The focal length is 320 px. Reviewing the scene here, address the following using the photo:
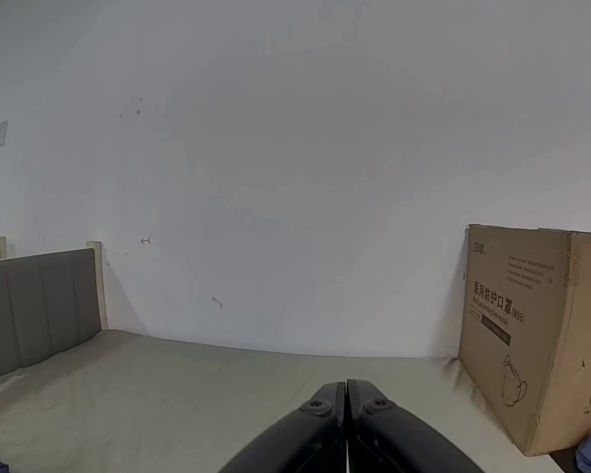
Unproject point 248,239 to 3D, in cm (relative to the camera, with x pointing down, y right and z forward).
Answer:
(1.2, -17.2, 119.2)

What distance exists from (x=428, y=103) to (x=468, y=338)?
85.3 centimetres

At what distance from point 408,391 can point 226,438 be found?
0.525 metres

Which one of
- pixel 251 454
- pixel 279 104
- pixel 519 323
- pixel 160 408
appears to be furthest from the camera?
pixel 279 104

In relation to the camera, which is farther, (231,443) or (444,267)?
(444,267)

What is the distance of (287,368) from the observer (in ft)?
3.371

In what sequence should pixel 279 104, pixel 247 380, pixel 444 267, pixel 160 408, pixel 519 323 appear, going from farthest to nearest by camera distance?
pixel 279 104, pixel 444 267, pixel 247 380, pixel 160 408, pixel 519 323

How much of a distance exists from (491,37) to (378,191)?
809 mm

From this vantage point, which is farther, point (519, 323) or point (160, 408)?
point (160, 408)

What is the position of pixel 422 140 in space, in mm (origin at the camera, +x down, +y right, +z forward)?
(-343, 438, 1056)

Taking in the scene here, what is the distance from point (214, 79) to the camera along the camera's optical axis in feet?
3.921

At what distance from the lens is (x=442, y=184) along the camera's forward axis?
41.37 inches

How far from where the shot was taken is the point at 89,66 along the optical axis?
4.355 ft

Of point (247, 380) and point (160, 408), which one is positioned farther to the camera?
point (247, 380)

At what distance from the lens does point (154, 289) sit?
1.281 metres

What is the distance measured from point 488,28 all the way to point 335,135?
795 mm

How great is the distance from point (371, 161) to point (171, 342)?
104.0 cm

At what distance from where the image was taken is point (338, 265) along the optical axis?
1134 millimetres

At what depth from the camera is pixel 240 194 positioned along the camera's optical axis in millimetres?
1190

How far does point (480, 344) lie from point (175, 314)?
113.9 cm

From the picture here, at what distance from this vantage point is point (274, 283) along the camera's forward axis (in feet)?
3.873

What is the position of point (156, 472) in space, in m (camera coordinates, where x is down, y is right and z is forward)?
(0.451, -0.296, 0.499)

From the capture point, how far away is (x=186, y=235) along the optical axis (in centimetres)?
124.0
